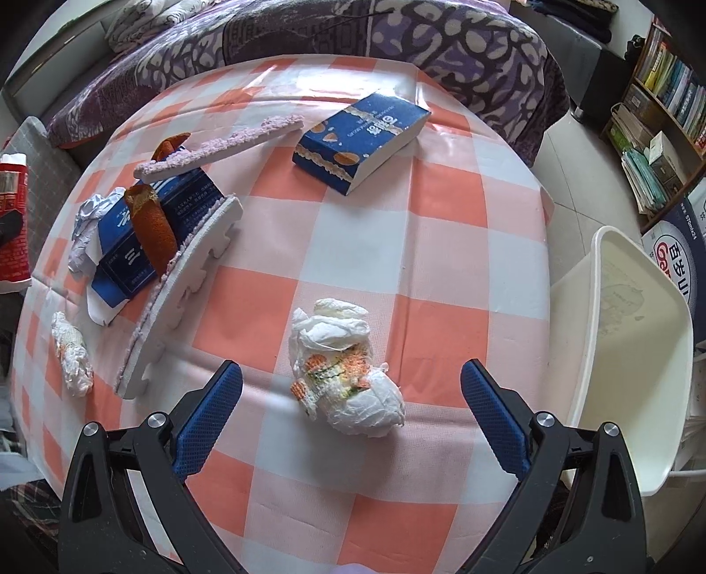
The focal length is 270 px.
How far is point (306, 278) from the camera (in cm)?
15.5
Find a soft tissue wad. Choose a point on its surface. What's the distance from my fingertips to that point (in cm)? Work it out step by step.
Where the fingertips would meet: at (355, 363), depth ≈ 12.9 cm
Soft tissue wad: at (336, 381), depth ≈ 10.3 cm
Ahead = object depth - fingertip depth = 10.3 - 12.9 = -2.6 cm
Right of the fingertips ≈ -0.8 cm
Down from the fingertips ≈ 0.0 cm
Straight-line distance = √(ahead² + right² + down²) = √((-2.6)² + (-0.8)² + 0.0²) = 2.7 cm
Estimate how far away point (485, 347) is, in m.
0.134
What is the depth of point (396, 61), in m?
0.274
